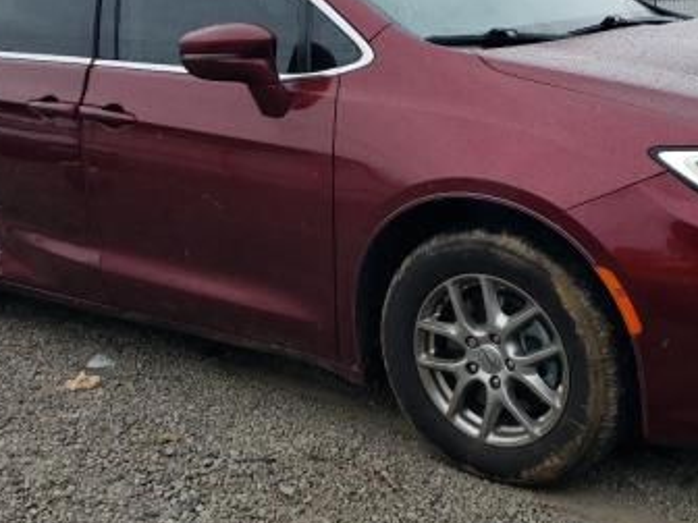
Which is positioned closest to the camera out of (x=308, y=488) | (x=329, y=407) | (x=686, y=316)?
(x=686, y=316)

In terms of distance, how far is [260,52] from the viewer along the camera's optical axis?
3.21m

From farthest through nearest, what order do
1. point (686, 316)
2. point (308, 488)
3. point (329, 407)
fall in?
point (329, 407)
point (308, 488)
point (686, 316)

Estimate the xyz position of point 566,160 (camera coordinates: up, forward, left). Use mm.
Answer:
(261, 2792, -562)

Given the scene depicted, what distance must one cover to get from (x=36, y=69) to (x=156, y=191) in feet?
2.62

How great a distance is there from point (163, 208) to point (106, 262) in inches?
16.0

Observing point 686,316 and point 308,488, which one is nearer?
point 686,316

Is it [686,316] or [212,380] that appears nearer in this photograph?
[686,316]

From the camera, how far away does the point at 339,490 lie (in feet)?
10.5

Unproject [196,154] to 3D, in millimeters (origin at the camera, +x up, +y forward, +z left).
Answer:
(349, 3526, 497)

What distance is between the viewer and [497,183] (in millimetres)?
2861

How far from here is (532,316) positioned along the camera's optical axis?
2.93m

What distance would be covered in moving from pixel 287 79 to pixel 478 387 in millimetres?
1092

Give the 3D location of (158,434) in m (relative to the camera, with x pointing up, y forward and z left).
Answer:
(-0.57, 3.63, 0.63)

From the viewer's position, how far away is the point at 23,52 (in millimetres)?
4132

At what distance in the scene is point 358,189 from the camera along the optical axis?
10.3 ft

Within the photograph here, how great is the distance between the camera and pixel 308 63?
3297 mm

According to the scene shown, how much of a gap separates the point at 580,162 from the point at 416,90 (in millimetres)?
550

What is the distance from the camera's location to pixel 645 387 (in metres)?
2.80

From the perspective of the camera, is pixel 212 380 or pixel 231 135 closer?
pixel 231 135

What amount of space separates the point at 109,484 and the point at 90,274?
3.25 feet

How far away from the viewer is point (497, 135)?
2891 mm

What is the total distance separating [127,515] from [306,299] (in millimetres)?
829
